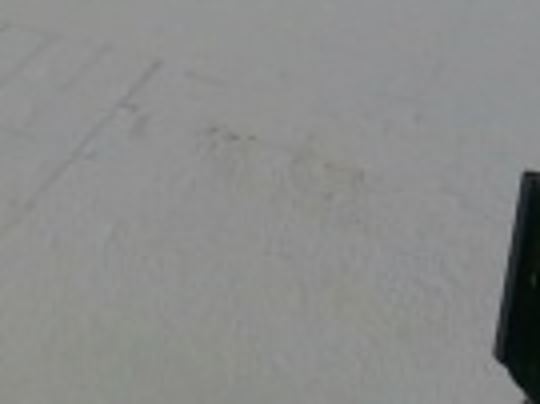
depth of the point at (454, 322)
Tell me briefly. -> Around 19.4 cm.
what depth is the point at (166, 302) at
Tell me briefly. -> It's roughly 19.4 cm from the lens.
Looking at this photo, would you say the point at (438, 370) is nearer to the camera than the point at (270, 218)? Write 1 for yes and 0 for no. -> 1
What depth does the camera see the point at (130, 370) at? Tell me briefly. -> 18.0 cm, roughly.
How big is the depth gap between the point at (482, 6) and the point at (522, 350)? Tell me briefly. -> Estimated 18.4 cm.
Any idea how far the point at (270, 218) is from the point at (482, 6)? Tell me briefly. -> Roughly 11.7 cm in a straight line.
What's the distance between the point at (438, 370) and the point at (522, 350)? Tell me briefly. -> About 8.2 cm, straight-line.
